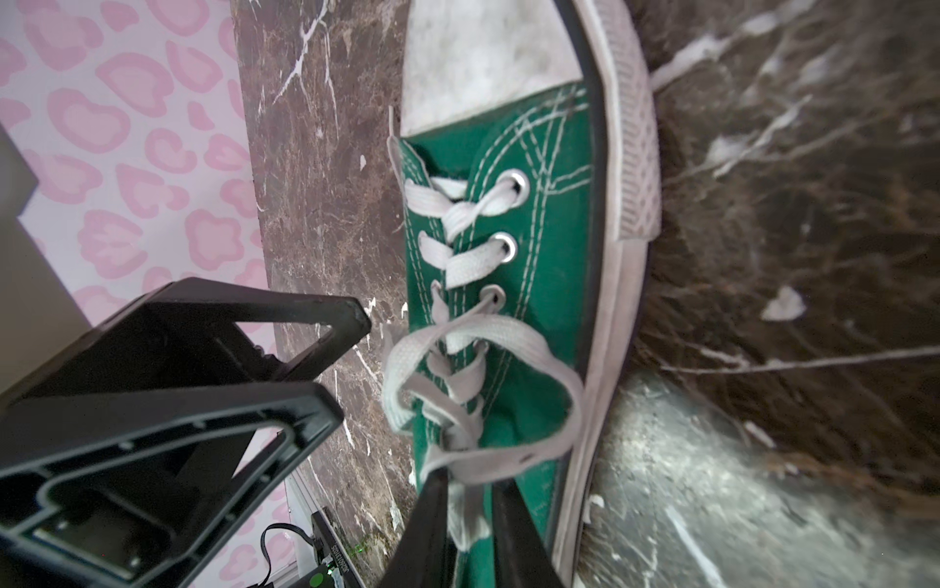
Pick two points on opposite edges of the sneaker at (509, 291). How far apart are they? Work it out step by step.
Physical size ~ 8.4 cm
Endpoints: (408, 289), (640, 295)
Apparent size = sqrt((640 - 408)**2 + (295 - 289)**2) = 232 px
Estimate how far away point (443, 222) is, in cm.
10.8
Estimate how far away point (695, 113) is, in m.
0.09
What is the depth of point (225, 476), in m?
0.13
